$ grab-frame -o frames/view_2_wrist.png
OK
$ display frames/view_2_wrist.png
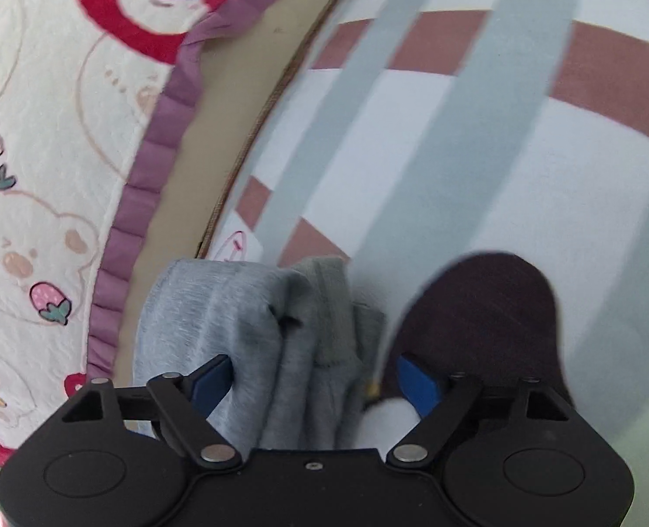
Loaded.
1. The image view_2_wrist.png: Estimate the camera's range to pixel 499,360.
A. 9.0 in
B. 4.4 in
B.
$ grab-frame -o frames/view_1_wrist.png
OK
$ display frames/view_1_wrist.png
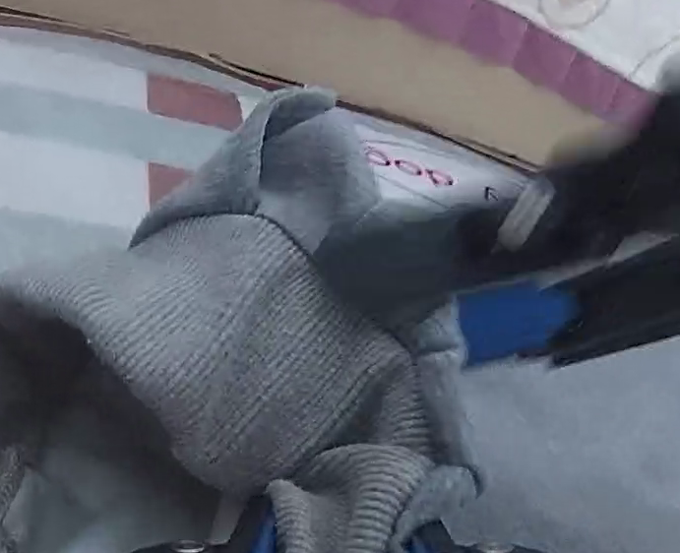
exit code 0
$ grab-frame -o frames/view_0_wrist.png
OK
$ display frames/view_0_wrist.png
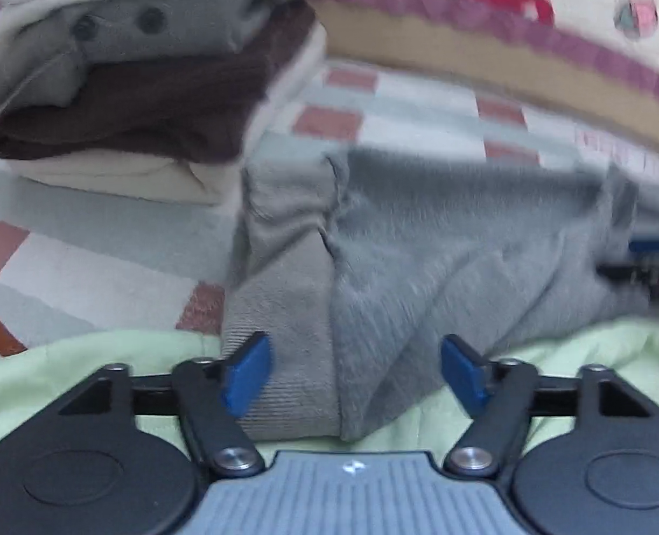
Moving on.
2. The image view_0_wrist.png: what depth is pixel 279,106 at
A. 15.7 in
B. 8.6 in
A.
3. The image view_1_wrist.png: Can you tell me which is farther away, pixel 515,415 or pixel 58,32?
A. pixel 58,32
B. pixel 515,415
A.
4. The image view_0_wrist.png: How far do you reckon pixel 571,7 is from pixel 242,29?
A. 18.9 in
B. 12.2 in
A.
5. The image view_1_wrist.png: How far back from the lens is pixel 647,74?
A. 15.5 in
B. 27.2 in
B.
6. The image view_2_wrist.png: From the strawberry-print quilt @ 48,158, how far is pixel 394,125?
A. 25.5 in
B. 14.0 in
B.
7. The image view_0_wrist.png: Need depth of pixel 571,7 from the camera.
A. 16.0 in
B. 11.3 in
A.
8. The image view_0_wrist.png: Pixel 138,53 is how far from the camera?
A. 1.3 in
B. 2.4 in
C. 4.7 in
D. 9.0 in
D.
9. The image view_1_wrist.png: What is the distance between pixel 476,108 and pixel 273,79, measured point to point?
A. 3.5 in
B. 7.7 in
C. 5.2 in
B.
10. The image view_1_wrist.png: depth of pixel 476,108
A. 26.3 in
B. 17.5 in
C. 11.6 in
A.
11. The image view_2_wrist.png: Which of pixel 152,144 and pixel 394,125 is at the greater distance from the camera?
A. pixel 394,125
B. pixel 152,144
B.
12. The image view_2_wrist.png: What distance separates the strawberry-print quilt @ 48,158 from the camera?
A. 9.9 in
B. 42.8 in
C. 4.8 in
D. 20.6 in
A.
